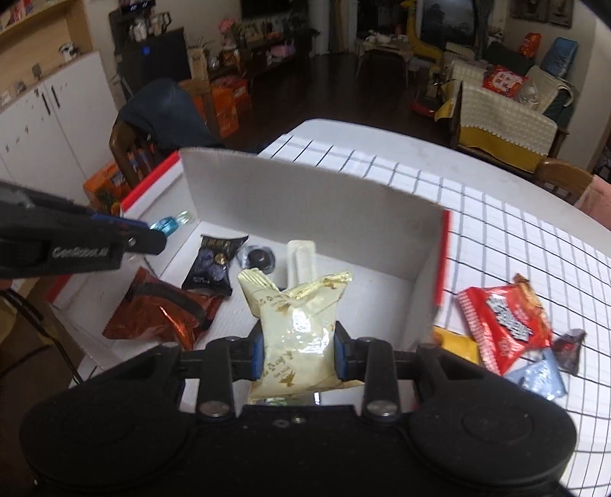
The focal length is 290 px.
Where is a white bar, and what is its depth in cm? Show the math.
Pixel: (302, 260)
Opposite edges: (287, 264), (316, 263)
Apparent span = √((316 − 287)² + (264 − 263)²) = 29 px
Physical span ≈ 2.7 cm
Depth = focal length × physical span / apparent span = 290 × 2.7 / 29 = 27.0 cm
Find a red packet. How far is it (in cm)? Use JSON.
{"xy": [504, 325], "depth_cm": 22.4}
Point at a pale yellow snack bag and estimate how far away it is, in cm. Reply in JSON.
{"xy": [294, 329], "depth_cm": 12.7}
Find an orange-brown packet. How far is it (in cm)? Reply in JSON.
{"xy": [160, 317], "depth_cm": 22.2}
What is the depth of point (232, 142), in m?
1.881
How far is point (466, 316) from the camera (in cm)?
25.3
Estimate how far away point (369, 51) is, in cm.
244.7
